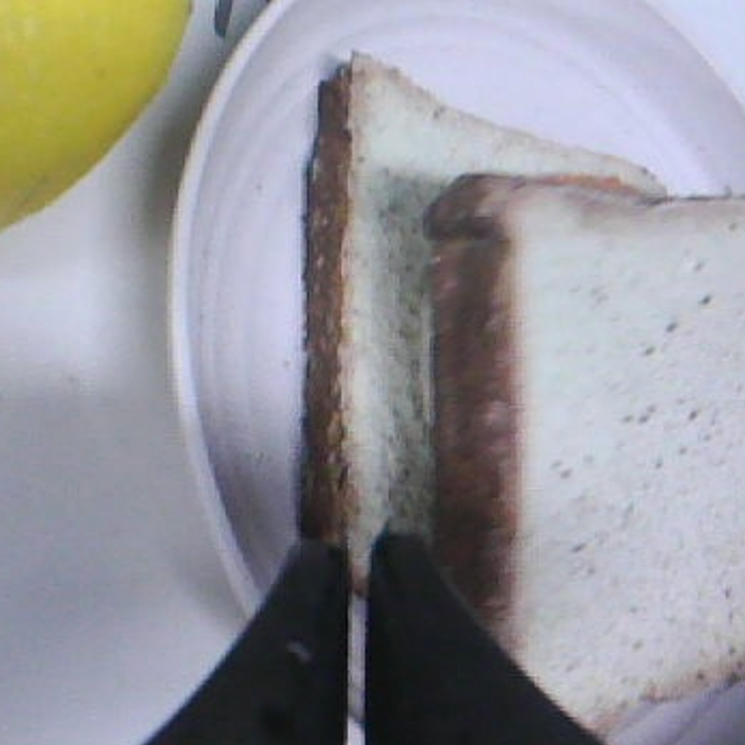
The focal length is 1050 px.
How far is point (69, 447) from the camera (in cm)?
18.8
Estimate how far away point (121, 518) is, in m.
0.191
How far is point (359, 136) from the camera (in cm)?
21.0
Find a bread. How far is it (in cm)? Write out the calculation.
Location: (666, 368)
Opposite edges: (661, 198), (661, 698)
Size in pixels = 698 - 198 = 500 px
Physical size ~ 9.9 cm
Depth = focal length * physical size / size in pixels = 1050 * 9.9 / 500 = 20.8 cm
